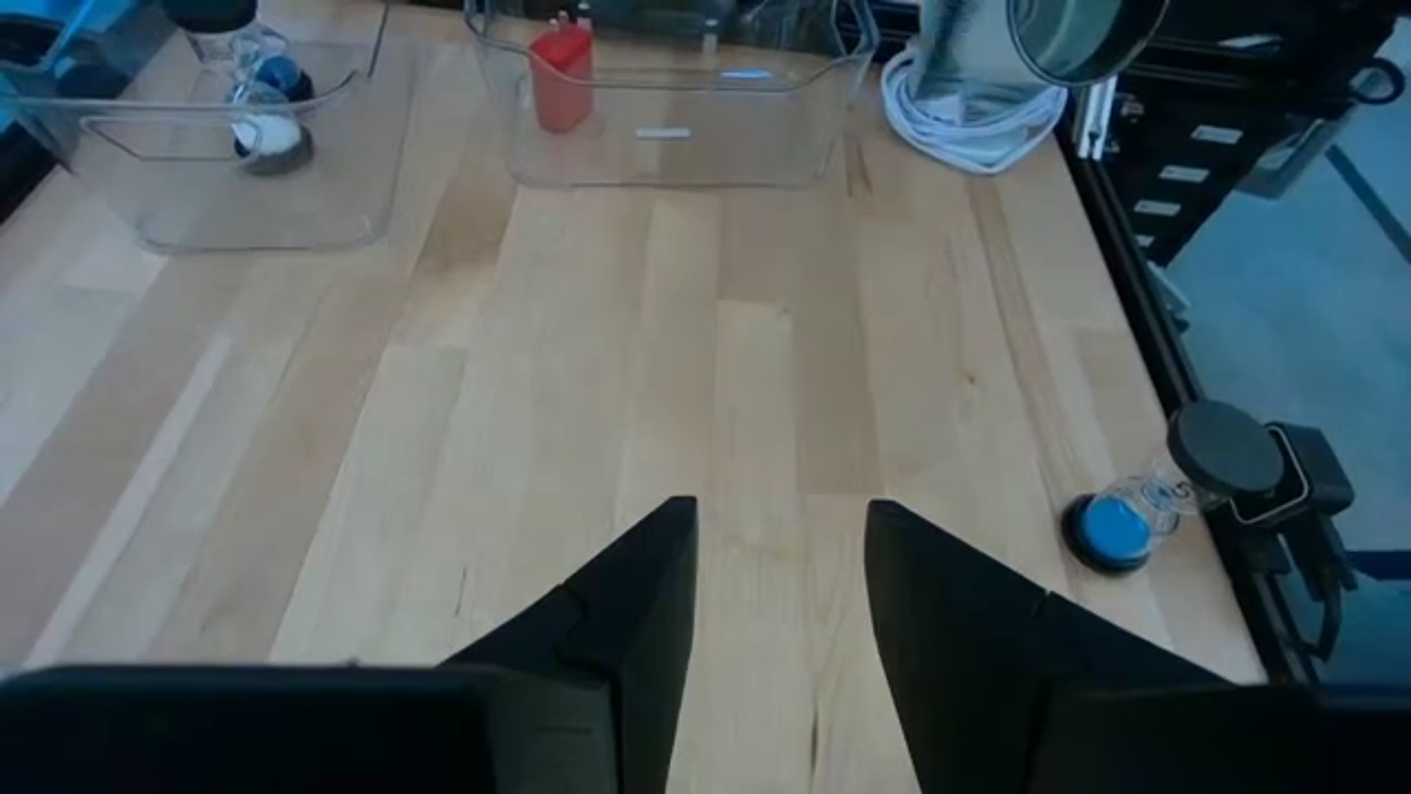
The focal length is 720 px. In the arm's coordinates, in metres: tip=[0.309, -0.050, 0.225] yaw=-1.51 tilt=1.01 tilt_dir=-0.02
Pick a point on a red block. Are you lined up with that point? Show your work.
Red block: at (561, 80)
Going straight down, the gripper lands at: (665, 790)
Gap right in the picture ≈ -0.084 m
Gap up in the picture ≈ 0.358 m
Picture right, in the arm's axes = (cos(yaw), sin(yaw)) = (cos(-1.51), sin(-1.51)) = (0.061, -0.998)
Picture up, in the arm's axes = (-sin(yaw), cos(yaw)) = (0.998, 0.061)
Move = gap right · picture right + gap up · picture up = -0.084 · (0.061, -0.998) + 0.358 · (0.998, 0.061) = (0.352, 0.106) m
New position = tip + move = (0.309, -0.050) + (0.352, 0.106) = (0.661, 0.056) m
Length of the move = √(0.352² + 0.106²) = 0.368 m
Lined up (within 0.02 m)? 0.368 ≥ 0.02, so no
